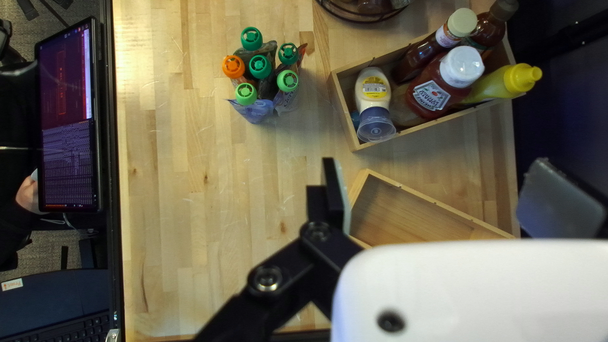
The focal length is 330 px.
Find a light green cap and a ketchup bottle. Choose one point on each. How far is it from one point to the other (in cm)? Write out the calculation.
Light green cap: pixel (245, 91), depth ≈ 48.9 cm
Ketchup bottle: pixel (440, 88), depth ≈ 49.4 cm
Difference across the image ≈ 28.8 cm
Depth difference = 49.4 − 48.9 = 0.5 cm
Straight-line distance = √(difference across the image² + depth difference²) = √(28.8² + 0.5²) = 28.8 cm
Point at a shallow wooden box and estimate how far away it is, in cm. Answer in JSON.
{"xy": [343, 76], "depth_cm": 60.7}
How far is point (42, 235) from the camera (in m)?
1.49
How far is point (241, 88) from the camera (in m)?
0.49
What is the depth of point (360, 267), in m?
0.08
